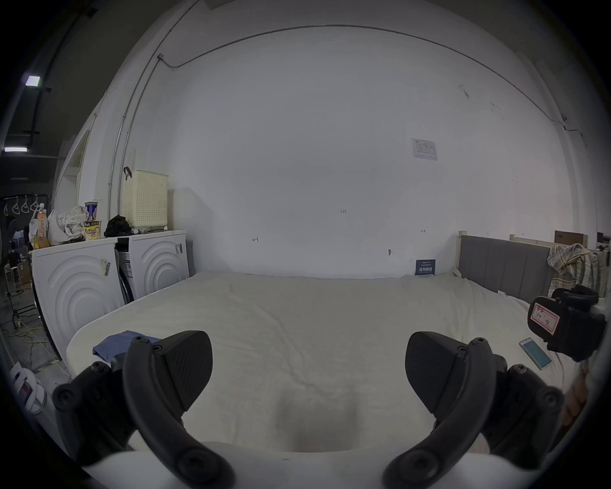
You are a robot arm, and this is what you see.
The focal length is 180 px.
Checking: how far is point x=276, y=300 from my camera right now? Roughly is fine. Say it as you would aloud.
Eighty-three centimetres.

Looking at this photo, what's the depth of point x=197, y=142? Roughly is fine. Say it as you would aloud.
One hundred thirty-two centimetres.

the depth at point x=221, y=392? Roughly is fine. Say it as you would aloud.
Thirty centimetres.

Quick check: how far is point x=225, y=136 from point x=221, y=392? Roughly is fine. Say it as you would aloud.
One hundred sixty-eight centimetres.

